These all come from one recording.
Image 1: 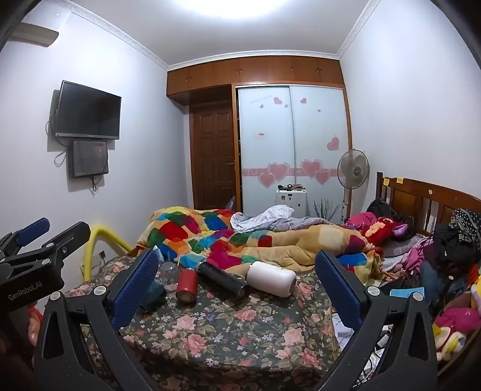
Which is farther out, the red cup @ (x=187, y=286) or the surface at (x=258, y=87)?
The surface at (x=258, y=87)
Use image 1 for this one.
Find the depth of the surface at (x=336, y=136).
2.08 m
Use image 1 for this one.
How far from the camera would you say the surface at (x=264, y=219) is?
1.25 m
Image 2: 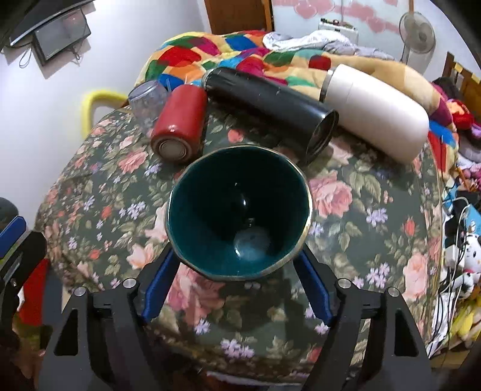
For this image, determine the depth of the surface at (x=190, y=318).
0.14 m
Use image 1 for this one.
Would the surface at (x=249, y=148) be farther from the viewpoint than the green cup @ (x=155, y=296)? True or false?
True
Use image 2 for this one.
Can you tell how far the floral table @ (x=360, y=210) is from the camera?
0.16 m
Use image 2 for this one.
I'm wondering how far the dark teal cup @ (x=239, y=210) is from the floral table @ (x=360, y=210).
0.13 m
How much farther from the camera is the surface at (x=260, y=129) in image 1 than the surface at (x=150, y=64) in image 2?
1.69 m
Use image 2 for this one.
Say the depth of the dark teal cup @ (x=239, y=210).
0.14 m
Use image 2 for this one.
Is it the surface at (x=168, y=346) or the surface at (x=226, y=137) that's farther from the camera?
The surface at (x=226, y=137)
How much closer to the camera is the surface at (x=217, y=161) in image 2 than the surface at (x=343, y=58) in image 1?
1.55 m
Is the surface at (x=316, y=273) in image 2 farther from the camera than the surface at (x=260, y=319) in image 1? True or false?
False
